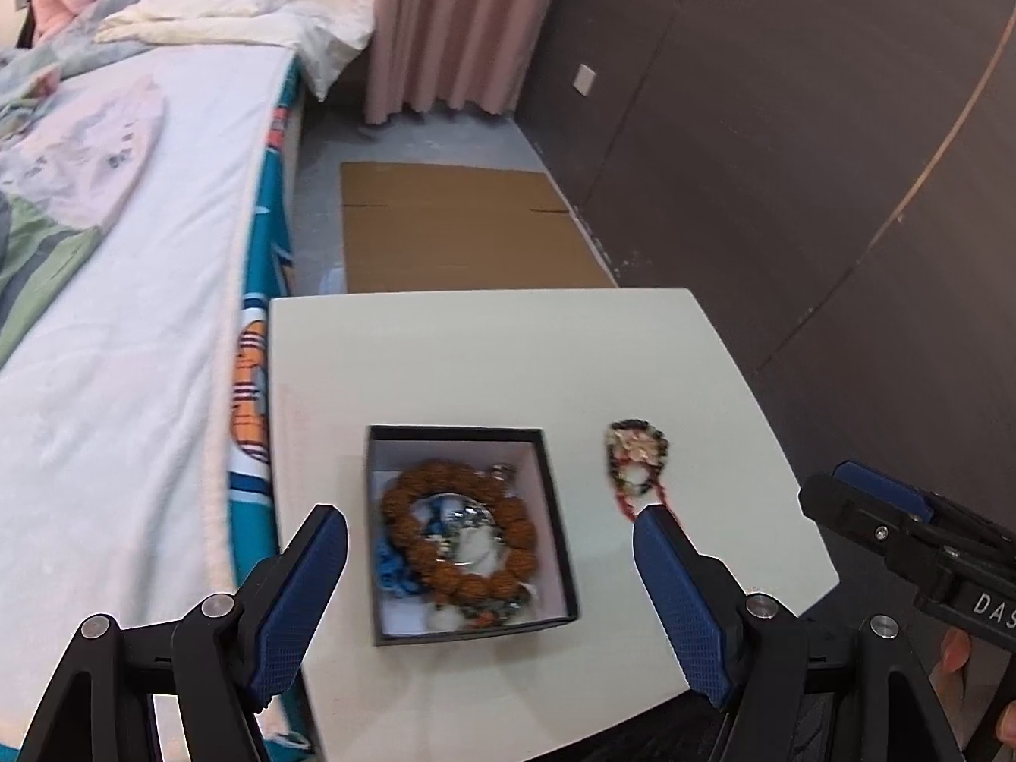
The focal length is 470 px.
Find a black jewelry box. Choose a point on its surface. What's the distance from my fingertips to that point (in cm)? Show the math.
Where the fingertips would meet: at (486, 507), depth: about 13.1 cm
Black jewelry box: at (393, 449), depth: about 27.0 cm
Forward = object depth - fingertip depth = 27.0 - 13.1 = 13.9 cm
Right of the fingertips: about -5.5 cm
Down from the fingertips: about 0.3 cm
Straight-line distance = sqrt(forward^2 + right^2 + down^2) = sqrt(13.9^2 + (-5.5)^2 + 0.3^2) = 15.0 cm
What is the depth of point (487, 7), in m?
1.187
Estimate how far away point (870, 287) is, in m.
0.549
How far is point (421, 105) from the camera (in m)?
1.447
